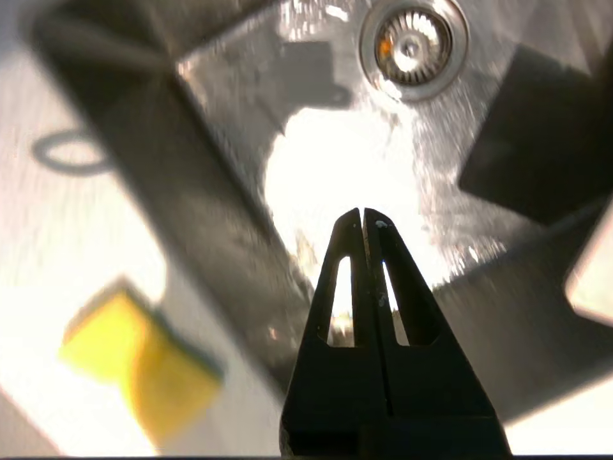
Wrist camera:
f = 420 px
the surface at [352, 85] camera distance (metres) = 0.444
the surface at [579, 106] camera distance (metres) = 0.446
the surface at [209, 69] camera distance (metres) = 0.442
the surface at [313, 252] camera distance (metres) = 0.497
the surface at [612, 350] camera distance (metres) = 0.317
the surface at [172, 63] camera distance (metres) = 0.434
